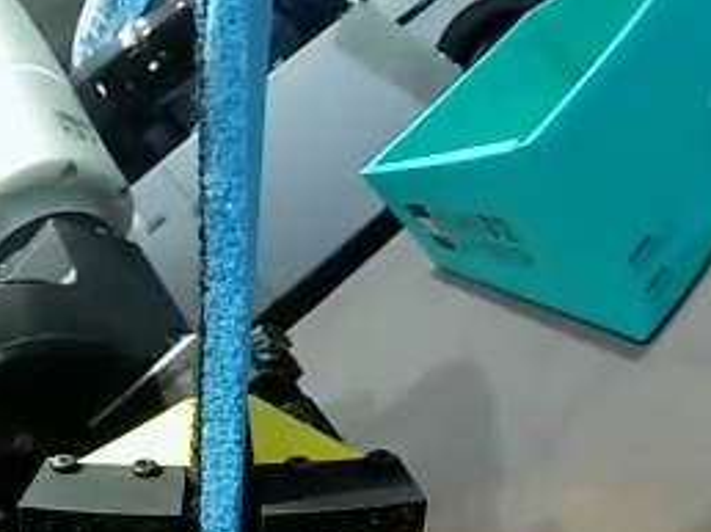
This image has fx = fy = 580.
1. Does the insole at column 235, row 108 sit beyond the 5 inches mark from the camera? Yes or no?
No
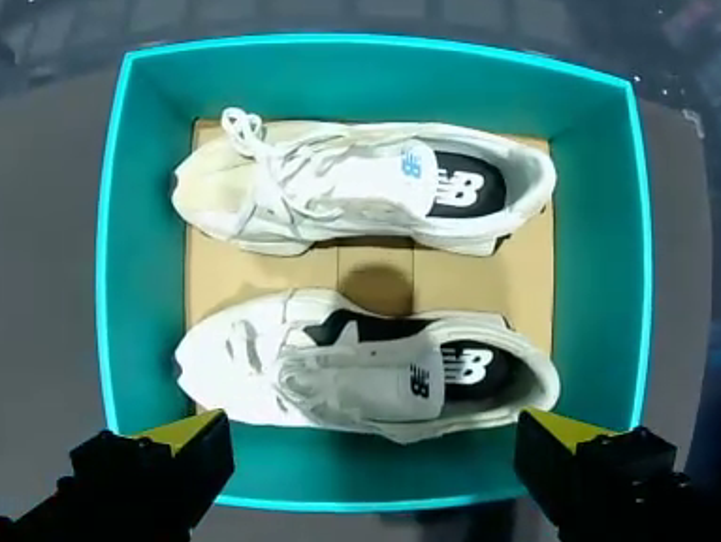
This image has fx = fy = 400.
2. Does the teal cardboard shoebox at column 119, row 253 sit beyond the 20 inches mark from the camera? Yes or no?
No
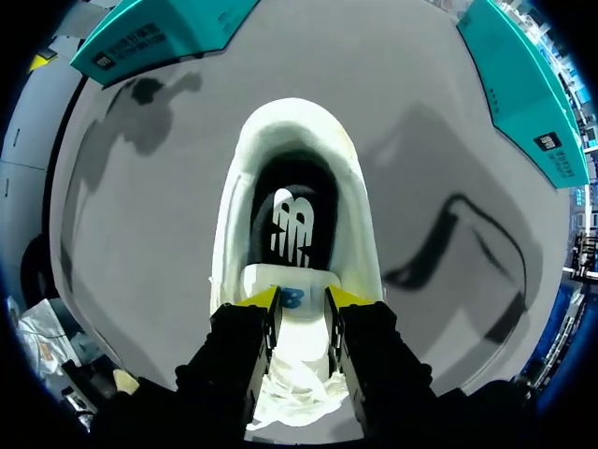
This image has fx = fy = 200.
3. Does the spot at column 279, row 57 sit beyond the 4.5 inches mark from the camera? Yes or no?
Yes
